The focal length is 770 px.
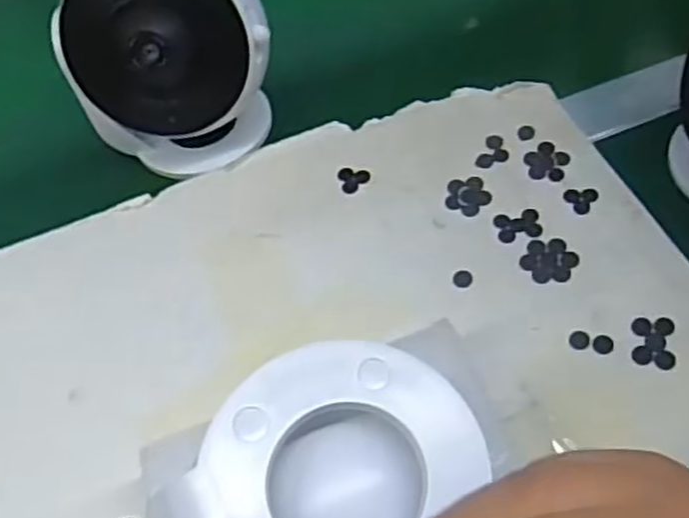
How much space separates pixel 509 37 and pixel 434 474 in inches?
38.79

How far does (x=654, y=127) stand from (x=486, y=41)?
78.7 centimetres

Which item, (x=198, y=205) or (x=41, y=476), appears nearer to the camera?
(x=41, y=476)

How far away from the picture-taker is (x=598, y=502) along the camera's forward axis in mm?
176

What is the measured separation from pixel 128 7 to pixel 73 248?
5.30 inches

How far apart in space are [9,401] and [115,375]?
5.1 centimetres

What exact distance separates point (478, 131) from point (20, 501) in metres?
0.309

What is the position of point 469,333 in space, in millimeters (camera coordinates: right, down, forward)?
(65, 38, 386)

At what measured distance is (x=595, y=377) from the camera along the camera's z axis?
14.32 inches

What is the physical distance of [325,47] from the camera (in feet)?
4.600

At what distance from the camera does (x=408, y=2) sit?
1287 mm

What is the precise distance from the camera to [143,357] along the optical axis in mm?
411

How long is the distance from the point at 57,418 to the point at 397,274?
0.183 m

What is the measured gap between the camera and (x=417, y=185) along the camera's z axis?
17.49 inches

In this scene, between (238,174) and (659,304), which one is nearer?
(659,304)

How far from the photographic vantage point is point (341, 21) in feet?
4.504

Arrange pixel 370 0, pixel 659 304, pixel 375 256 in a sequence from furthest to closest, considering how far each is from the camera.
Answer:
pixel 370 0 → pixel 375 256 → pixel 659 304

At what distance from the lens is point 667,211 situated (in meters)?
0.413

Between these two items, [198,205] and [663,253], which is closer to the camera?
[663,253]

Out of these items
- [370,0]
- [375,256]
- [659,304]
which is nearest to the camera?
[659,304]

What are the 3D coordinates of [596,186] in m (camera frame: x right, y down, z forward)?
(0.145, -0.041, 0.423)

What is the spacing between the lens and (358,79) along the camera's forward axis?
138.7 cm

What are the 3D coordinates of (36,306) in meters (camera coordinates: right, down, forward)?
(-0.161, 0.026, 0.433)
